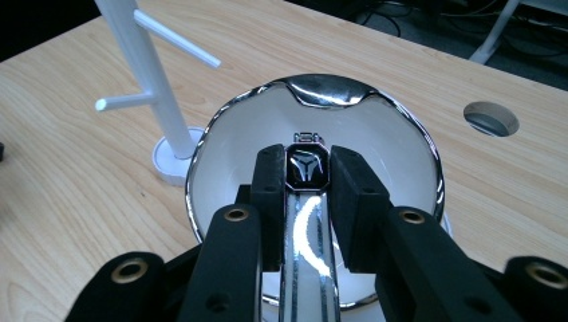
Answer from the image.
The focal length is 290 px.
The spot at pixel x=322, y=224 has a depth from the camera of 91 mm.
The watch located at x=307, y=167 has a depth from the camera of 108 mm.
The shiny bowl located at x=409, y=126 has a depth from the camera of 149 mm.
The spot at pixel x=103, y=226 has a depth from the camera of 238 mm.
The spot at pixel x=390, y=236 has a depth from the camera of 69 mm.
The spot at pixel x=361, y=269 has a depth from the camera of 82 mm.
